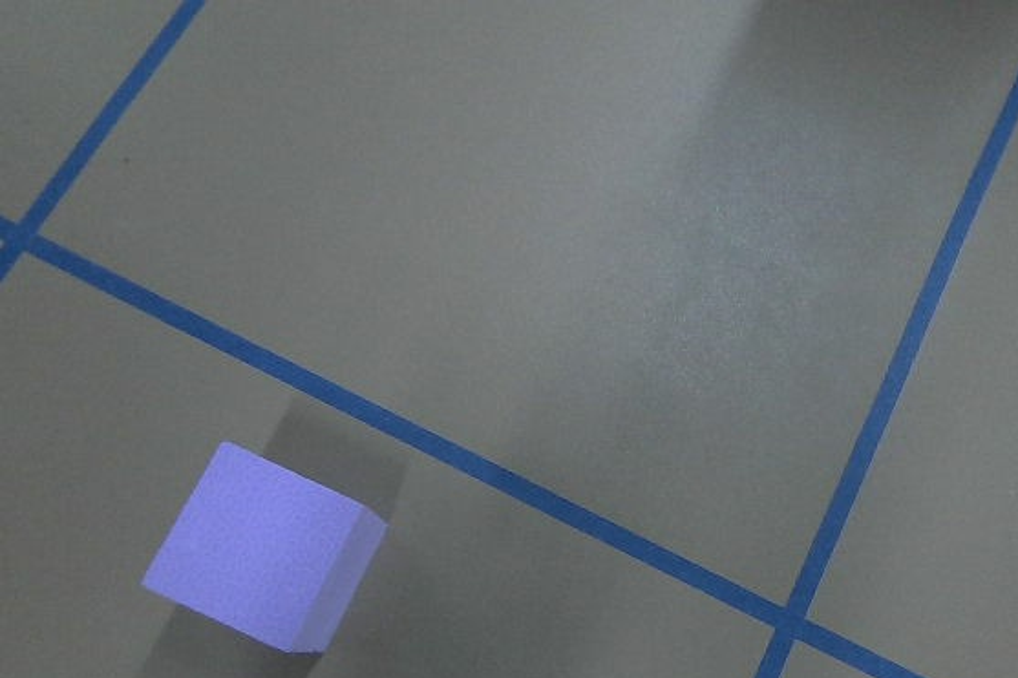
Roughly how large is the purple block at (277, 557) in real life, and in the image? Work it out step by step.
True span: about 7.6 cm
Edge pixels: (182, 510), (352, 595)
Span in pixels = sqrt((352 - 182)^2 + (595 - 510)^2) = 190 px
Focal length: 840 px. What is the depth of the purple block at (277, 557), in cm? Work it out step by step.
Depth = focal length * true span / span in pixels = 840 * 7.6 / 190 = 33.6 cm
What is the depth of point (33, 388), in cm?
38.2
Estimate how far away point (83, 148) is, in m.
0.41
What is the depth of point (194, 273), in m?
0.40
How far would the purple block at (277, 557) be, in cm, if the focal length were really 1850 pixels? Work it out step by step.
Depth = focal length * true span / span in pixels = 1850 * 7.6 / 190 = 74.0 cm
